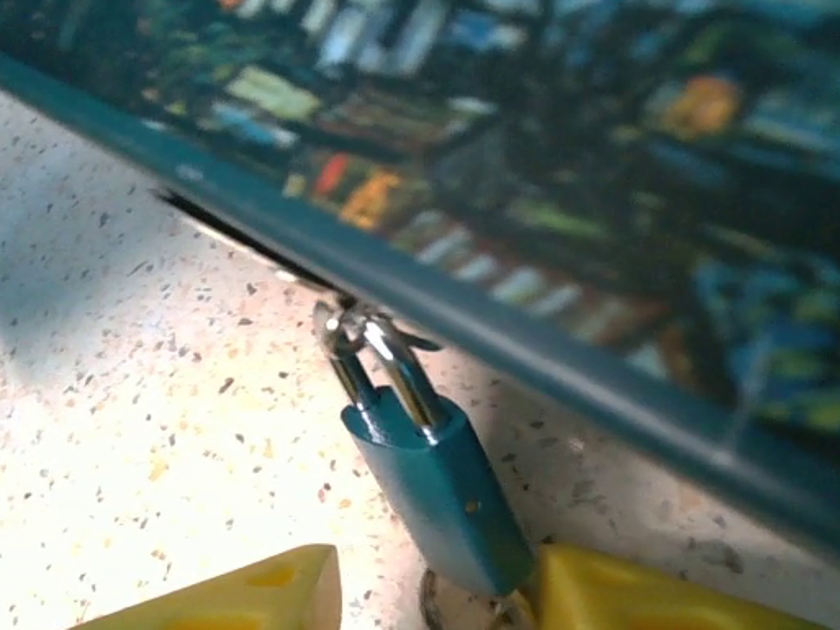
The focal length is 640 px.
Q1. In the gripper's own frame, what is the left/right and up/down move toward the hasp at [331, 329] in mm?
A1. 12 millimeters to the left, then 41 millimeters up.

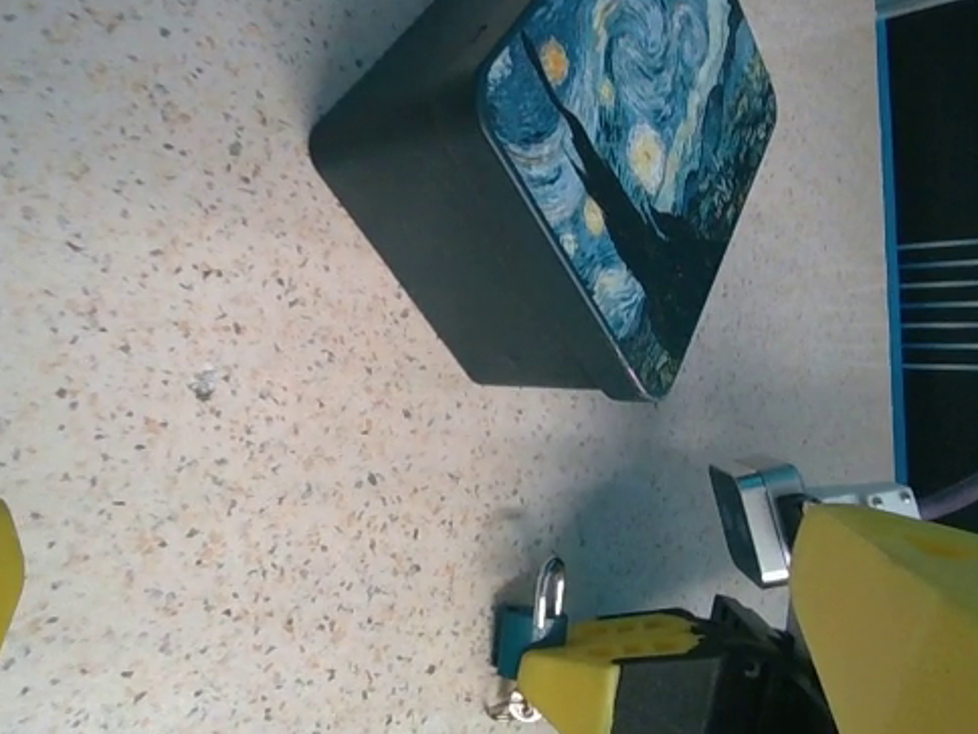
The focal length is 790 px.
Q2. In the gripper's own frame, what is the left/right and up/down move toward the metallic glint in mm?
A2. 42 millimeters to the right, then 220 millimeters down.

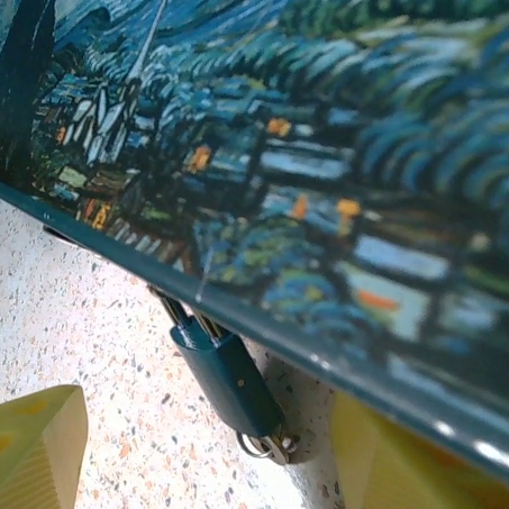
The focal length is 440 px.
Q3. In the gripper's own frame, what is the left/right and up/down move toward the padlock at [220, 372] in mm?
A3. 3 millimeters to the right, then 7 millimeters up.

